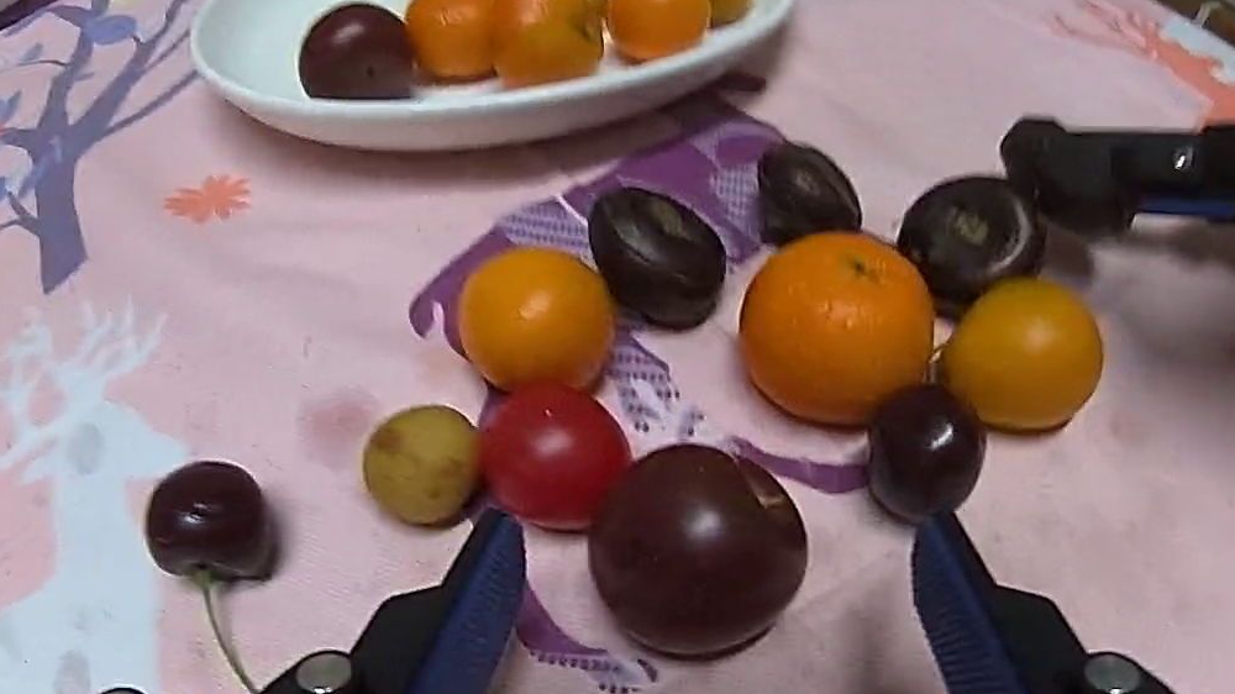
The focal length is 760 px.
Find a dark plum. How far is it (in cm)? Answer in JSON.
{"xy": [697, 564], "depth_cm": 12.1}
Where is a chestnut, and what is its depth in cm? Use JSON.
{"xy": [971, 237], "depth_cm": 18.5}
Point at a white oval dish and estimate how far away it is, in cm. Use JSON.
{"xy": [283, 19], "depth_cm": 28.3}
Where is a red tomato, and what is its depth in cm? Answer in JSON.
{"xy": [555, 453], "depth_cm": 14.3}
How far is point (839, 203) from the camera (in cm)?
20.8
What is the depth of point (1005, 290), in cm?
17.6
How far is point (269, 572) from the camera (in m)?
0.140
